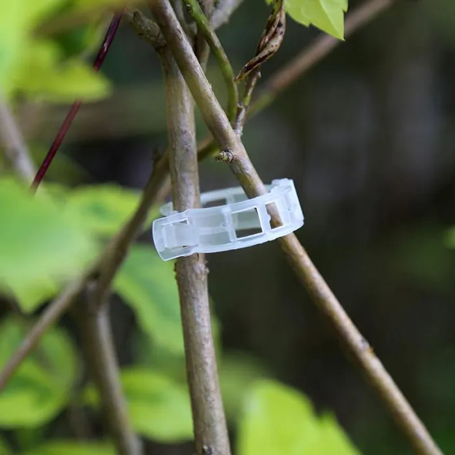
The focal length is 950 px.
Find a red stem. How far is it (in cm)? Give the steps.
Pixel: (75, 104)
Endpoints: (32, 190), (121, 12)
Apparent size = √((121 − 32)² + (190 − 12)²) = 199 px
True size ≈ 5.0 cm
Depth = focal length × true size ÷ apparent size = 950 × 5.0 ÷ 199 = 23.9 cm
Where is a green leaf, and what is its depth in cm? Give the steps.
Pixel: (151, 296)
Endpoints: (132, 247), (175, 351)
Apparent size = √((175 − 132)² + (351 − 247)²) = 113 px
True size ≈ 4.0 cm
Depth = focal length × true size ÷ apparent size = 950 × 4.0 ÷ 113 = 33.6 cm
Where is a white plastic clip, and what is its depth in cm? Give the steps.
Pixel: (227, 221)
Endpoints: (153, 238), (299, 203)
Apparent size = √((299 − 153)² + (238 − 203)²) = 150 px
True size ≈ 3.3 cm
Depth = focal length × true size ÷ apparent size = 950 × 3.3 ÷ 150 = 20.9 cm
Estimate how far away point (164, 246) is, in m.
0.21
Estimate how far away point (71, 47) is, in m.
0.32
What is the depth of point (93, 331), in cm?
30.3
